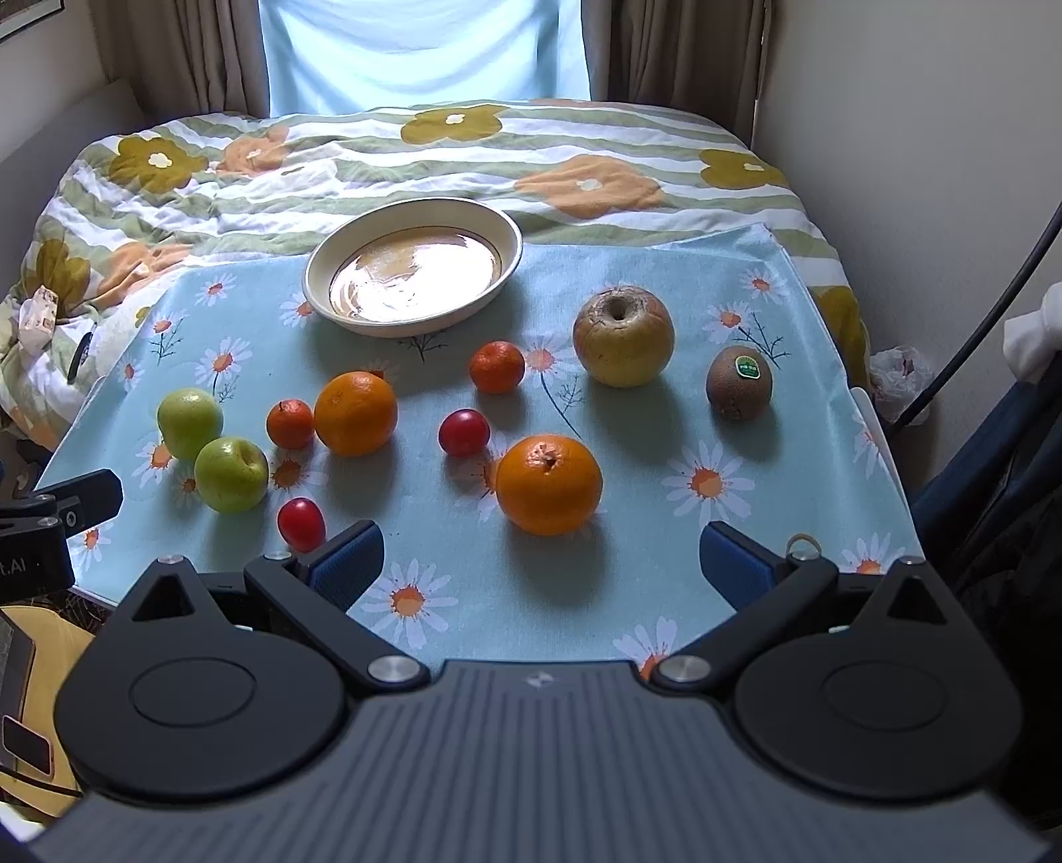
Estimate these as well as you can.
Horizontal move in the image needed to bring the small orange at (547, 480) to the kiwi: right.
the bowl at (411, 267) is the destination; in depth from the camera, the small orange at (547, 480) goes farther
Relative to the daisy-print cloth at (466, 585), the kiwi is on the right in the image.
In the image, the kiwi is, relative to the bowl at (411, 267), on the right.
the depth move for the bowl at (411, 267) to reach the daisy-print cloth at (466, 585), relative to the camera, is closer
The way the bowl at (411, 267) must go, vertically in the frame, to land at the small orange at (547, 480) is down.
